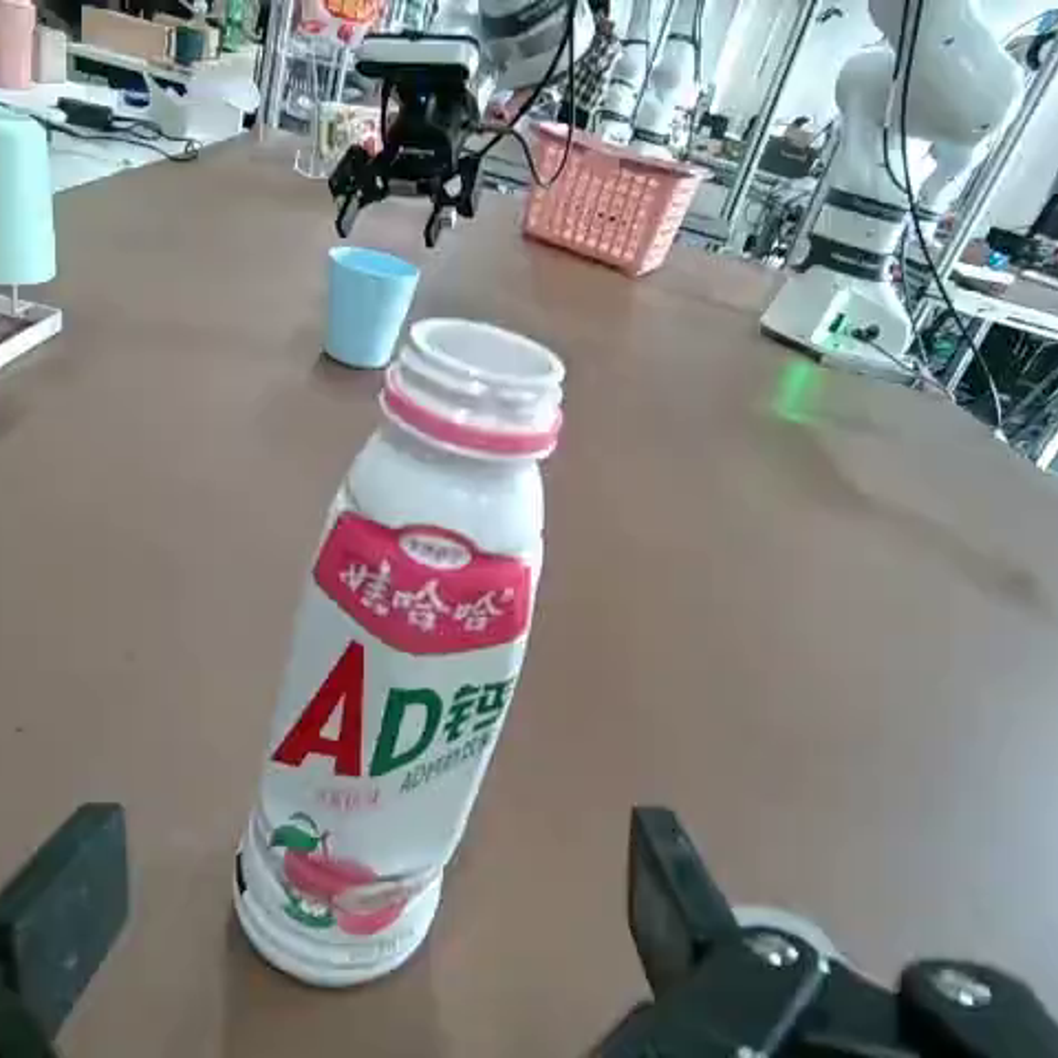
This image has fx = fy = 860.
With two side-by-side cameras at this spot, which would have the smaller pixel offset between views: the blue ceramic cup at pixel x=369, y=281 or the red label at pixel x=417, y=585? the blue ceramic cup
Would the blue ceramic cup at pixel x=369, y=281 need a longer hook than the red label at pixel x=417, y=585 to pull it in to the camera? yes
